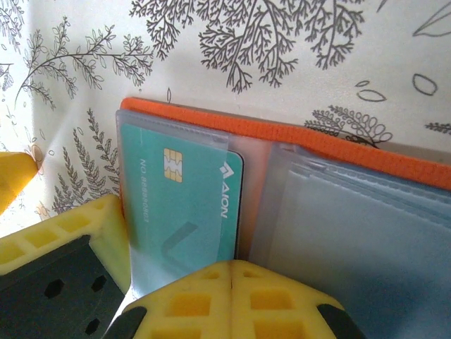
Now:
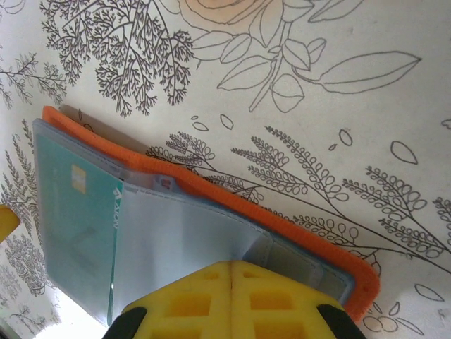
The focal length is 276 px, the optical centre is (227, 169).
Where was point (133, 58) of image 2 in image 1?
[263, 11]
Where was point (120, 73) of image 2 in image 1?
[238, 33]
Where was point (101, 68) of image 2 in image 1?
[208, 31]
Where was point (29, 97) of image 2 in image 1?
[99, 81]
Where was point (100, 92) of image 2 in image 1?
[203, 63]
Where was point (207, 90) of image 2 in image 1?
[393, 40]
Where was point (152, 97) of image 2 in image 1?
[289, 61]
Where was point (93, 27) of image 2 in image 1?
out of view
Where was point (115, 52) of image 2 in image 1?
[235, 6]
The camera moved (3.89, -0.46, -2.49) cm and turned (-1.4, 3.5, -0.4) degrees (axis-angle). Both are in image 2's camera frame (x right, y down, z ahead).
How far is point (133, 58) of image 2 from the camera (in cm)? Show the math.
In image 1: (263, 11)
Lens distortion: small
With the camera's turn undone = (263, 11) rotated by (1.4, -3.5, 0.4) degrees = (247, 3)
Parallax in x = 247 - 133 = 114 px
Pixels from centre = 247 - 227 = 20 px
Depth = (focal length · move right - pixels from centre · move ahead) / parallax = (276 · 3.89 - 20 · (-2.49)) / 114 = (1073.64 - (-49.8)) / 114 = 1123.44 / 114 = 9.9 cm
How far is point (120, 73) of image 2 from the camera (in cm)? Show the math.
In image 1: (238, 33)
Lens distortion: small
With the camera's turn undone = (238, 33) rotated by (1.4, -3.5, 0.4) degrees = (222, 25)
Parallax in x = 222 - 120 = 102 px
Pixels from centre = 222 - 227 = -5 px
Depth = (focal length · move right - pixels from centre · move ahead) / parallax = (276 · 3.89 - (-5) · (-2.49)) / 102 = (1073.64 - 12.45) / 102 = 1061.19 / 102 = 10.4 cm
